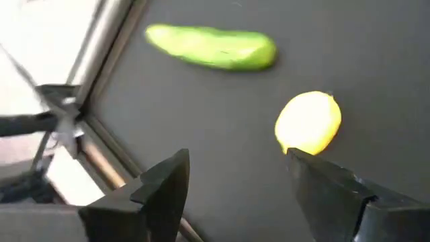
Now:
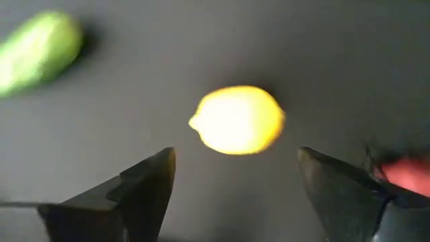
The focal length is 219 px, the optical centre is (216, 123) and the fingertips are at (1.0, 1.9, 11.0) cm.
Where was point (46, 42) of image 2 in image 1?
[252, 52]
